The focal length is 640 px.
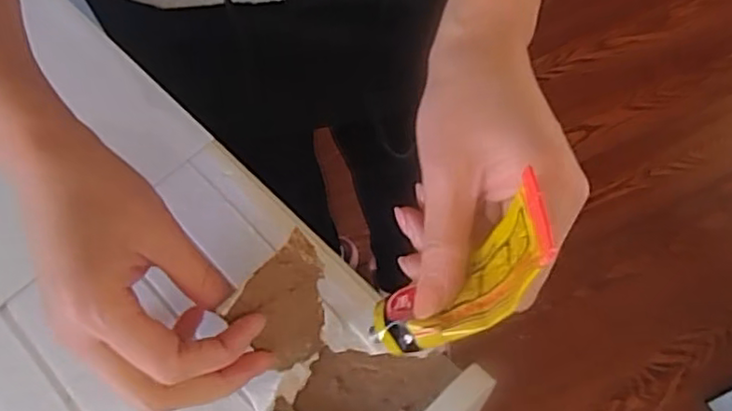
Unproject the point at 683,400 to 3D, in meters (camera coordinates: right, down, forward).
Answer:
(0.492, 0.301, 0.991)

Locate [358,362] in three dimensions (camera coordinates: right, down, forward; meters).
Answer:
(-0.004, 0.079, 0.320)

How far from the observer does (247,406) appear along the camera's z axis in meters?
0.309

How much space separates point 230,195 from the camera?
368 mm

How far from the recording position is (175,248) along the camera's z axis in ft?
0.902

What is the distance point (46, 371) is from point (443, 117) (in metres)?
0.238

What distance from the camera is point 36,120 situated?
0.270 meters

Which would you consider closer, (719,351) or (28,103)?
(28,103)

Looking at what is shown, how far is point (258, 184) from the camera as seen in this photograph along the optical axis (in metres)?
0.368

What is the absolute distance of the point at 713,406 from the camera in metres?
0.962

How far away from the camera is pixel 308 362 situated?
318 millimetres

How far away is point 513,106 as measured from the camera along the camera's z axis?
258 millimetres

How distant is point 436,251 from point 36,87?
0.189 metres

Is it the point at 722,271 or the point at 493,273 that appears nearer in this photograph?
the point at 493,273

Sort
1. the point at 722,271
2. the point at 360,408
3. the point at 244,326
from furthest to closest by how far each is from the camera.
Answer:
the point at 722,271
the point at 360,408
the point at 244,326

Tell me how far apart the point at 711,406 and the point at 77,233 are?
1002 mm

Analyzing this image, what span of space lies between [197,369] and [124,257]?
5.4 cm

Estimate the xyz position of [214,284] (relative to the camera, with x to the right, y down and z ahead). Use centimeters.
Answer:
(-6.8, 3.5, 28.5)

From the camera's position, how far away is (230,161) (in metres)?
0.376

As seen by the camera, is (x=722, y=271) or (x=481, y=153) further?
(x=722, y=271)

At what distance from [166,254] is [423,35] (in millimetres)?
326

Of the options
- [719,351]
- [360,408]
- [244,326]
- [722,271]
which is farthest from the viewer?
[722,271]
